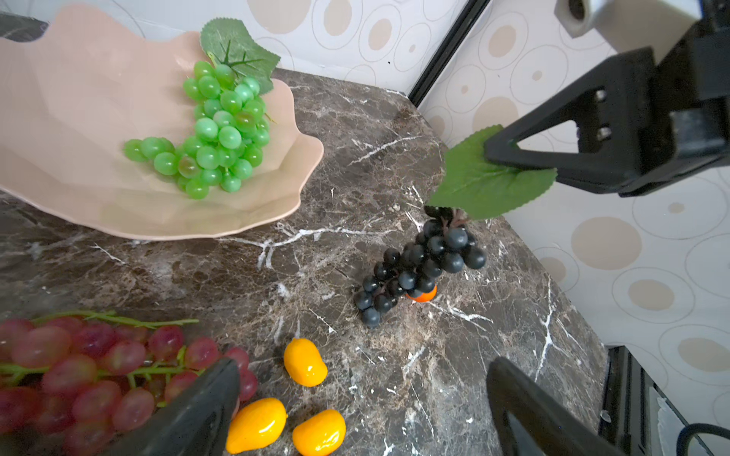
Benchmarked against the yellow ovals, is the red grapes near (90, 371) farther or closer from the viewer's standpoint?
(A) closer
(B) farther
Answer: A
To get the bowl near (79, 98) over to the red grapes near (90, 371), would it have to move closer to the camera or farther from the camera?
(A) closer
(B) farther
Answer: A
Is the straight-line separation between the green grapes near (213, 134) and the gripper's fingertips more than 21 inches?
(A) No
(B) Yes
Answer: A
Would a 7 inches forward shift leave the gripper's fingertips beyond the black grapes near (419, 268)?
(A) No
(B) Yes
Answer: B
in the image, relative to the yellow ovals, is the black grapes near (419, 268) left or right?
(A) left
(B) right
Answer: B
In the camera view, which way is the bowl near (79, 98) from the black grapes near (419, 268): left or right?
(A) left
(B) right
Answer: A
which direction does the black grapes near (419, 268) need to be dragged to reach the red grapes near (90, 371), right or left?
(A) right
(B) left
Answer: B
